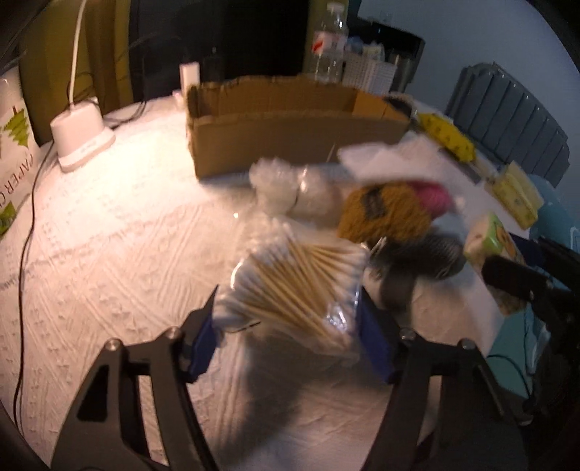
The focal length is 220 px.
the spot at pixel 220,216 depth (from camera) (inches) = 7
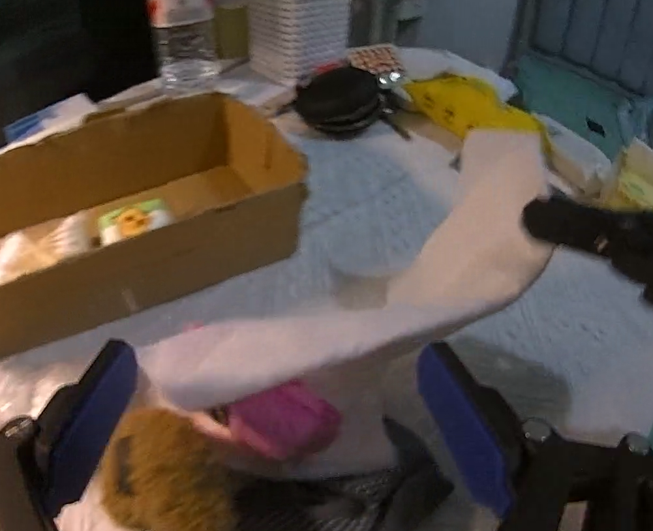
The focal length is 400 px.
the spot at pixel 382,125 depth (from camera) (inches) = 15
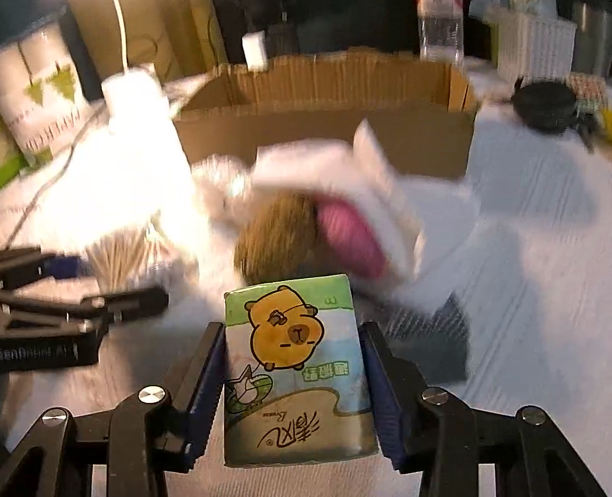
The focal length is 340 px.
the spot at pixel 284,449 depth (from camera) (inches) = 3
